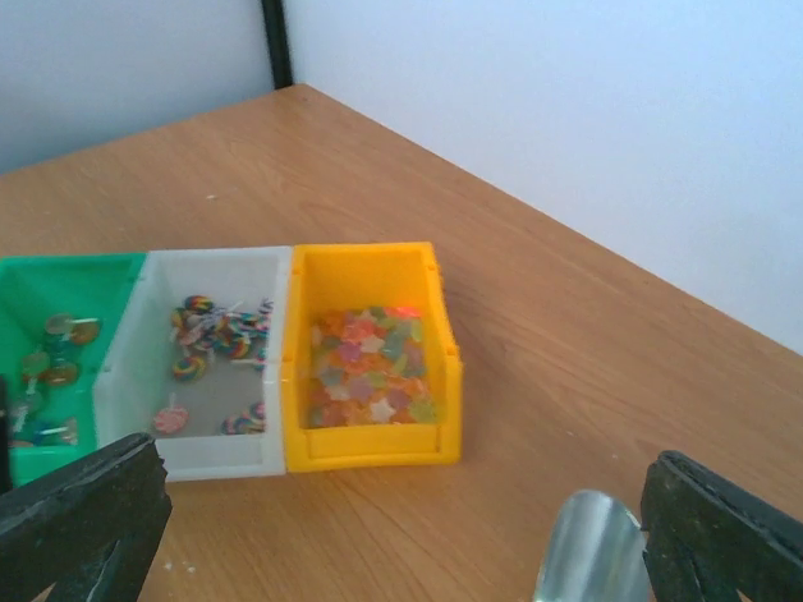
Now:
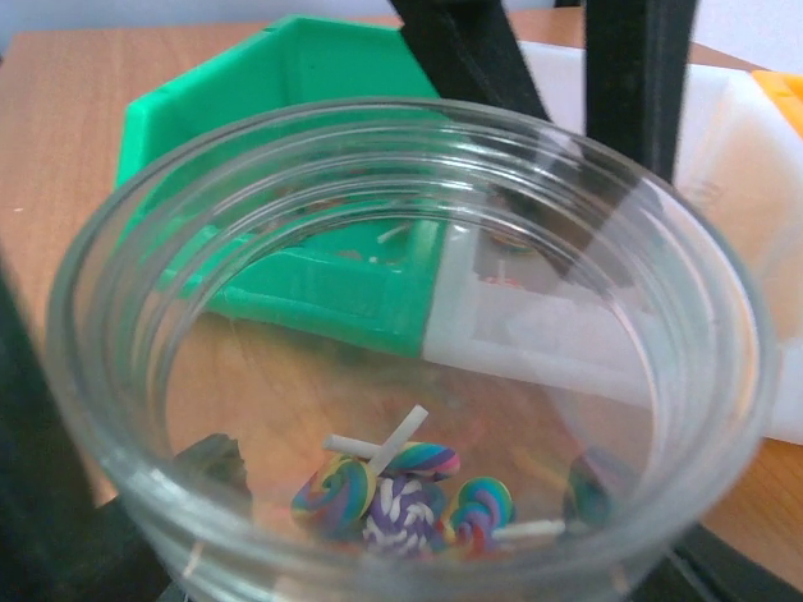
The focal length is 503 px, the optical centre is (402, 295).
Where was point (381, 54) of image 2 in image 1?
[71, 273]
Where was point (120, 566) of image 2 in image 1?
on the gripper
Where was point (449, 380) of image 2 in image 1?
hidden
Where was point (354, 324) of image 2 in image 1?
hidden
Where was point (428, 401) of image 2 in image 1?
hidden
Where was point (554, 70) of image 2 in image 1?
[182, 265]
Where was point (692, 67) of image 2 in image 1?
[259, 250]
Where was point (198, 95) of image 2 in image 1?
out of view
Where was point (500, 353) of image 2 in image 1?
hidden
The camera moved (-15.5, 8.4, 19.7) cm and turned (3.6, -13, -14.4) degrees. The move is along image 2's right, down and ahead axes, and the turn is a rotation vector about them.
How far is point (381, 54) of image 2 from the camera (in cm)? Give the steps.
Same point in image 1: (71, 273)
Lens distortion: small
Without the rotation = (71, 273) rotated by (-3.6, 13, 14.4) degrees = (225, 246)
Shift in y = 246 − 54 = 192 px
Pixels from centre = 246 − 295 = -49 px
Depth = (focal length × move down − pixels from centre × move ahead) ÷ shift = (503 × 8.4 − (-49) × 19.7) ÷ 192 = (4225.2 − (-965.3)) ÷ 192 = 5190.5 ÷ 192 = 27.0 cm
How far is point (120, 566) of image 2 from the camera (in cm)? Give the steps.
Same point in image 1: it moves with the camera, so can't triangulate
Estimated depth ≈ 5.4 cm
